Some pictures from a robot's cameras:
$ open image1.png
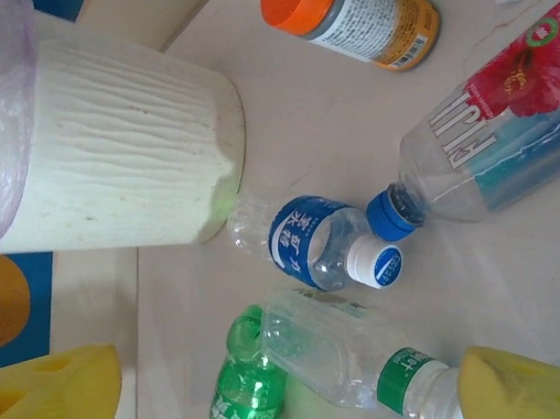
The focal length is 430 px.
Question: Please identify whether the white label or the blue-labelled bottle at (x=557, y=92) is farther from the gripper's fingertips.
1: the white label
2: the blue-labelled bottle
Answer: 1

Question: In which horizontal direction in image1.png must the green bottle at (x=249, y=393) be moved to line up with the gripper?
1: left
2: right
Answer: 2

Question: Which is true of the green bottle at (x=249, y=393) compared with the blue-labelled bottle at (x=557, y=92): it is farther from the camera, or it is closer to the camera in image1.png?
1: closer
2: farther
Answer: 2

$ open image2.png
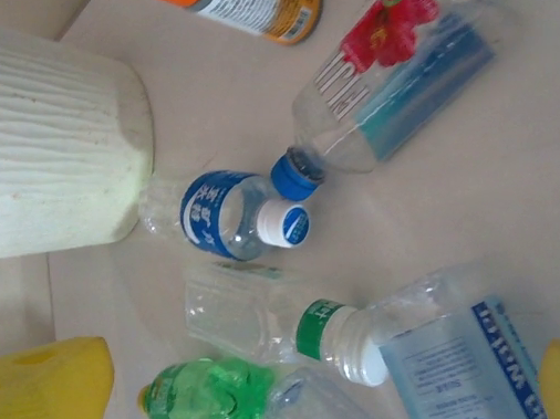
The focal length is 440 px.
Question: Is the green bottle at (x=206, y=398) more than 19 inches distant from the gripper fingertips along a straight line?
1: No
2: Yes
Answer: 1

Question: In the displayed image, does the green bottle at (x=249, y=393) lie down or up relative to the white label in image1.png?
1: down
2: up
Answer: 1

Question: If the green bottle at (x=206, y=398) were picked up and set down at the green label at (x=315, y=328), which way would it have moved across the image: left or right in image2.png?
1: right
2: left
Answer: 1

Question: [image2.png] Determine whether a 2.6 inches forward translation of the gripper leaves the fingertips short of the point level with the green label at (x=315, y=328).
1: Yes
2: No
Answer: 1

